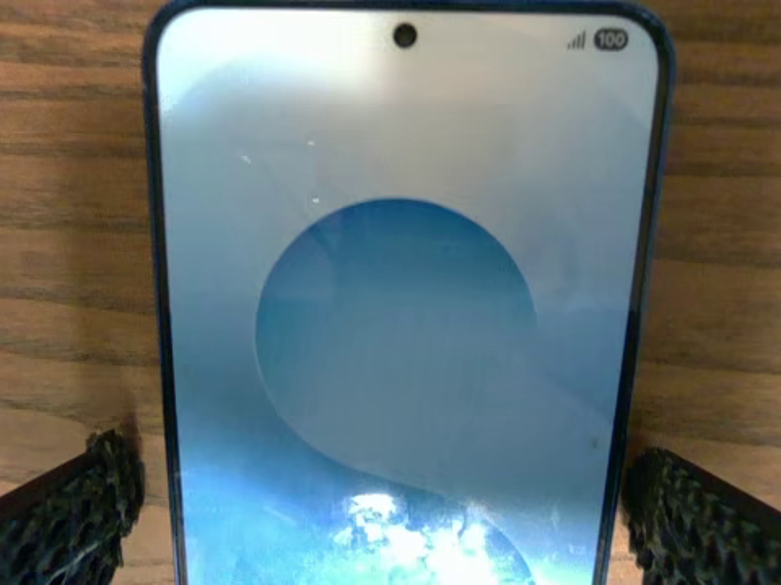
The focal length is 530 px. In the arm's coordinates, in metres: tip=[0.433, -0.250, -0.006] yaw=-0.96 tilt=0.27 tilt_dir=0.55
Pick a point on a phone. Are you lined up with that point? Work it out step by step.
Phone: at (407, 145)
Going straight down, the gripper lands at: (379, 480)
Offset right in the picture ~ 0.004 m
Offset up in the picture ~ 0.058 m
Picture right, in the arm's axes = (cos(yaw), sin(yaw)) = (cos(-0.96), sin(-0.96)) = (0.574, -0.819)
Picture up, in the arm's axes = (-sin(yaw), cos(yaw)) = (0.819, 0.574)
Move = offset right * picture right + offset up * picture up = 0.004 * (0.574, -0.819) + 0.058 * (0.819, 0.574) = (0.050, 0.030) m
New position = tip + move = (0.433, -0.250) + (0.050, 0.030) = (0.483, -0.220) m
Distance to move = sqrt(0.050**2 + 0.030**2) = 0.058 m
Lined up (within 0.02 m)? 0.058 >= 0.02, so no
